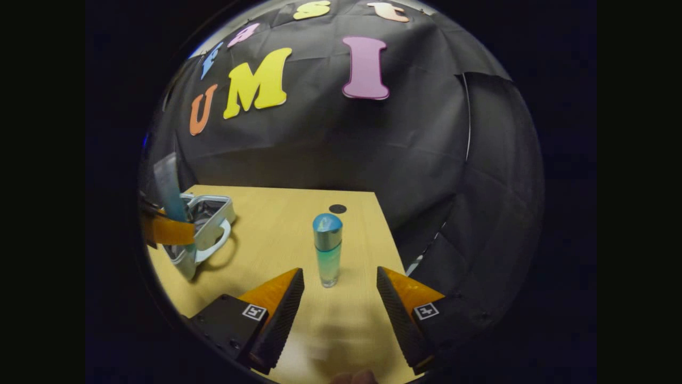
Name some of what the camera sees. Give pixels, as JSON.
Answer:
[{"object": "wooden table", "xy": [277, 240]}]

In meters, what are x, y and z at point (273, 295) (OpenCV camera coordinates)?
(-0.040, 0.062, 0.092)

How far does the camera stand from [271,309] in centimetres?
7.6

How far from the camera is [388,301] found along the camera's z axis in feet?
0.338

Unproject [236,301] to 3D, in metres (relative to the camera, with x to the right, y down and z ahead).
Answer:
(-0.055, 0.057, 0.071)

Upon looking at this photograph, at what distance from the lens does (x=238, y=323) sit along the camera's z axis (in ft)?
0.176

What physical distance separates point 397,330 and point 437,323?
33 millimetres

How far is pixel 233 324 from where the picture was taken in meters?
0.052

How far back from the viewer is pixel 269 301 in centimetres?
8.5

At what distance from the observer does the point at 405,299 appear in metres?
0.087

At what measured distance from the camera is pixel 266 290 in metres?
0.097

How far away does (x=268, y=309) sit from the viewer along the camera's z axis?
7.7 cm
